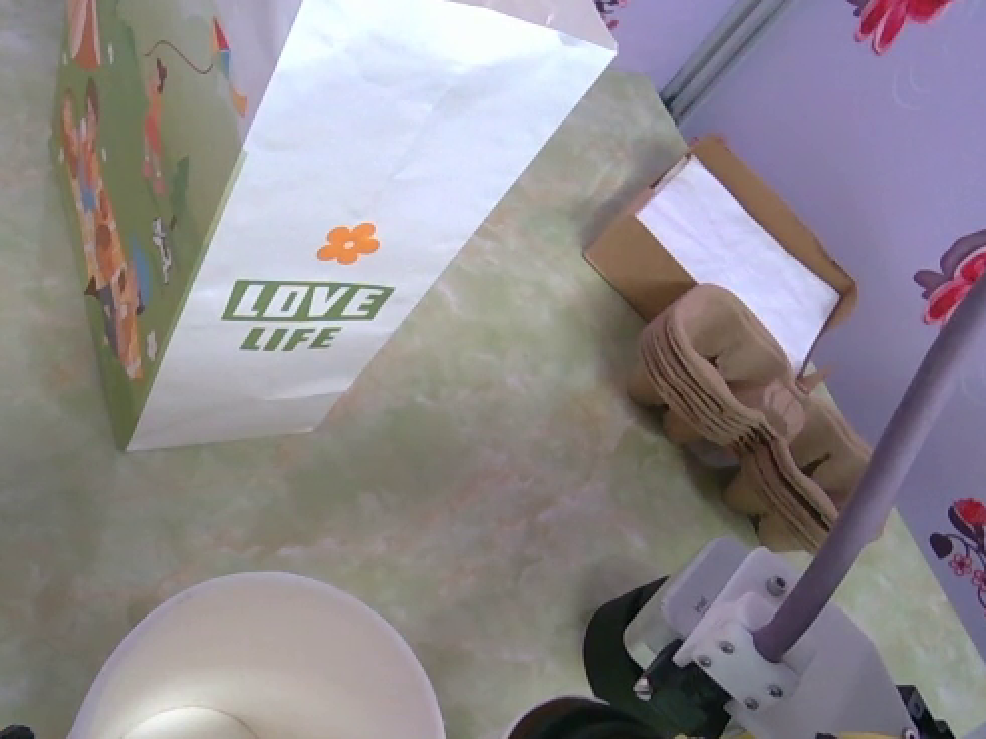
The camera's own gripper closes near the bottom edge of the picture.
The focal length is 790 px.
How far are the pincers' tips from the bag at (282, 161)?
~21.2cm
